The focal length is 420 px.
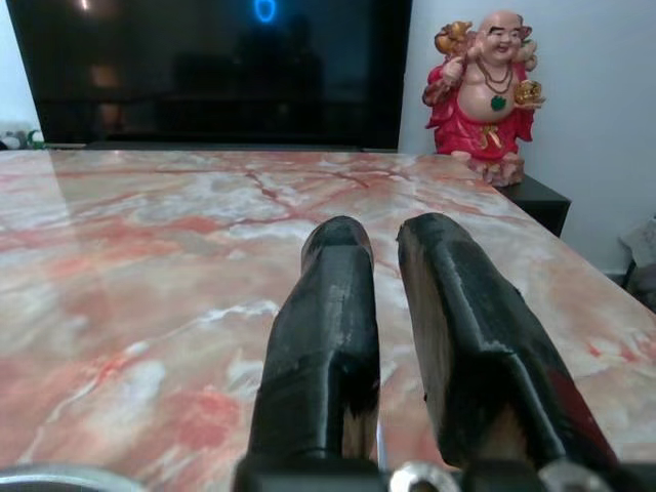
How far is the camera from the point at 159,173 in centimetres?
66.9

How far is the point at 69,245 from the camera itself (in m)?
0.425

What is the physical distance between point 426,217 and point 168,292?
300mm

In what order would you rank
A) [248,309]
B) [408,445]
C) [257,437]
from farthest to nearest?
[248,309]
[408,445]
[257,437]

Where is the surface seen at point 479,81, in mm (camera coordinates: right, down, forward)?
(435, -438, 1117)

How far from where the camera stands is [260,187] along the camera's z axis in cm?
61.4

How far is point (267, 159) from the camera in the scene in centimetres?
76.3

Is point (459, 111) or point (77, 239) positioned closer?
point (77, 239)

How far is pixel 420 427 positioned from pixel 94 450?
0.574ft

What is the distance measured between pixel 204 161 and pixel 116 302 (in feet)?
1.517

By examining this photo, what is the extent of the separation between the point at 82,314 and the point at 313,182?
1.274 feet

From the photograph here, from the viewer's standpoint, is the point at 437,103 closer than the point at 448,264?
No

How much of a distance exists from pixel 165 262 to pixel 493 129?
1072 millimetres

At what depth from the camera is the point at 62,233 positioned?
1.488 ft

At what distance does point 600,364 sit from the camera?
0.911ft

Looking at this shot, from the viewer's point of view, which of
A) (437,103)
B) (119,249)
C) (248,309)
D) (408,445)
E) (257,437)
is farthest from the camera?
(437,103)

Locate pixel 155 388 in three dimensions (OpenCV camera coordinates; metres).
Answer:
(-0.102, 0.092, 0.252)

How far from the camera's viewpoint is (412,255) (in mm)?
92

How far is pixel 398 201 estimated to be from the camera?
56.7 cm

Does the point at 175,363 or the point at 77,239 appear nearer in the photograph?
the point at 175,363

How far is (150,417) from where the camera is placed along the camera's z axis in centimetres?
23.3

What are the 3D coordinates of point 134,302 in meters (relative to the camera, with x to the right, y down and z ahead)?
(-0.152, 0.051, 0.335)

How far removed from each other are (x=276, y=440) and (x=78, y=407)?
23.4 centimetres
